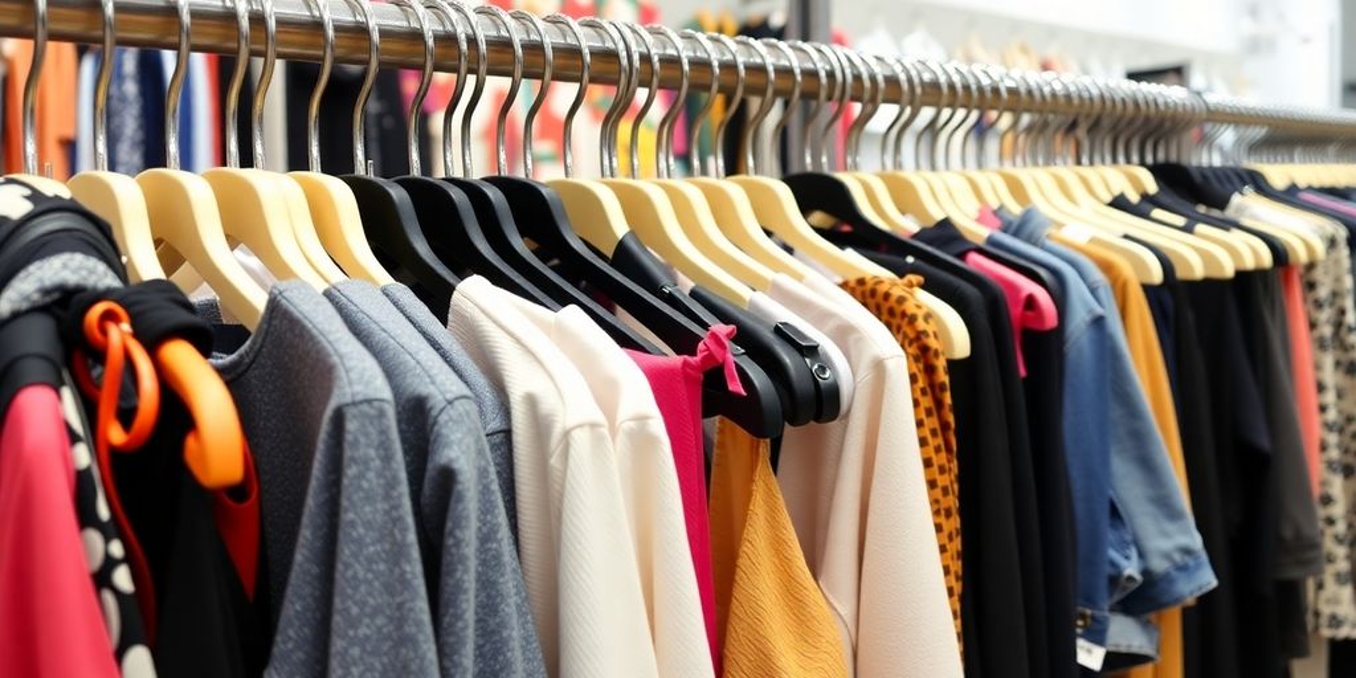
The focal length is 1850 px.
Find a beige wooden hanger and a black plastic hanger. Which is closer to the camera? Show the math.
Beige wooden hanger: pixel (813, 240), depth ~ 167.0 cm
Black plastic hanger: pixel (623, 288), depth ~ 144.0 cm
Depths: 144.0 < 167.0
Closer: black plastic hanger
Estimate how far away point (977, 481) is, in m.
1.57
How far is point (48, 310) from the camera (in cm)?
115.3
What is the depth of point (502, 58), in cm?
160.1
